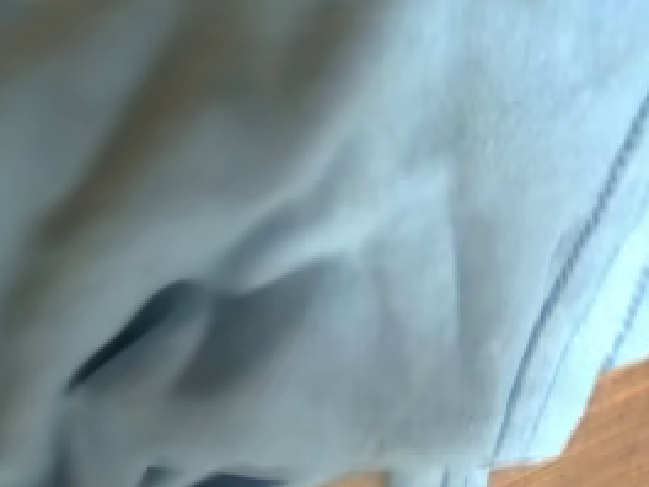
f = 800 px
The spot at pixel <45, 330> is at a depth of 0.17 m.
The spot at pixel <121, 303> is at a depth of 0.17 m.
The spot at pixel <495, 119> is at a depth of 0.16 m.
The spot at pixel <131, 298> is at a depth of 0.17 m.
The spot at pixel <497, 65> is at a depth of 0.16 m.
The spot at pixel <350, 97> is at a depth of 0.15 m.
